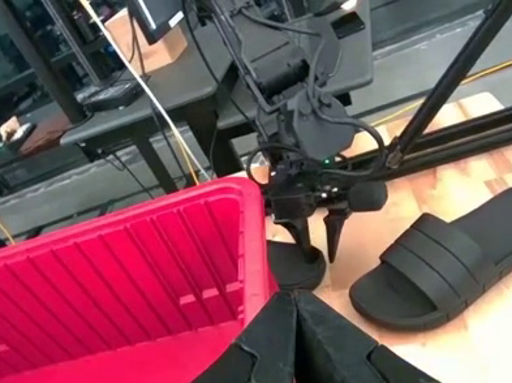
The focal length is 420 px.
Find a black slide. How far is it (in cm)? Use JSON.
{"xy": [448, 259], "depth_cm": 45.5}
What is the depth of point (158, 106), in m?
1.031
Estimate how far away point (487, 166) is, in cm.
63.4
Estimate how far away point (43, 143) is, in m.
1.954
